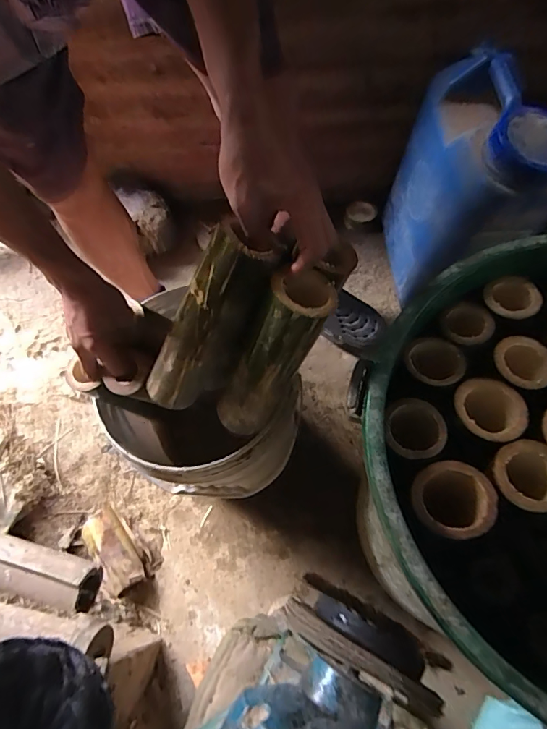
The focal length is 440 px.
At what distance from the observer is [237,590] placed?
820mm

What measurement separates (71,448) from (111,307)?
0.551 m

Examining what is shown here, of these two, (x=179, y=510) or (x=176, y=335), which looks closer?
(x=176, y=335)

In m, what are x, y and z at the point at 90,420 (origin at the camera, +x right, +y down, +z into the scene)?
(-0.410, 0.126, 0.994)

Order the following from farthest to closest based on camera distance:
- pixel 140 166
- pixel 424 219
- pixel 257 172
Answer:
pixel 140 166 > pixel 424 219 > pixel 257 172

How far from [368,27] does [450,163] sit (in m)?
0.305

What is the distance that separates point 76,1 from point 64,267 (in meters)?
0.283

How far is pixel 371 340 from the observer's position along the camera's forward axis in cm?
91.7

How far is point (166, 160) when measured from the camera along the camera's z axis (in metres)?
1.038

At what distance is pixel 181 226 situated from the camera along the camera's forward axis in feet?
3.715

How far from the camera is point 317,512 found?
2.862ft

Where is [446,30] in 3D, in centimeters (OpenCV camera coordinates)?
(29.4, -57.0, 75.6)

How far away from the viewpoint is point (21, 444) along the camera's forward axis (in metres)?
0.956

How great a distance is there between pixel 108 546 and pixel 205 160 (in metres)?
0.856

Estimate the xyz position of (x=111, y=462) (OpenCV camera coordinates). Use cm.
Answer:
(-34.9, 21.2, 95.7)

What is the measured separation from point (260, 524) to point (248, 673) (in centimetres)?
38.7

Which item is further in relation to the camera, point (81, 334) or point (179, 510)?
point (179, 510)

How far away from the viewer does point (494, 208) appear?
0.675 meters

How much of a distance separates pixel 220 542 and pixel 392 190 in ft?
2.736

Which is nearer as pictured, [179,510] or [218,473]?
[218,473]

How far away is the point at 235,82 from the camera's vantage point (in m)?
0.344

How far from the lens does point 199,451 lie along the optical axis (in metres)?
0.871

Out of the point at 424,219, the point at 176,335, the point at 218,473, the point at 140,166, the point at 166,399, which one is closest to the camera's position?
the point at 176,335
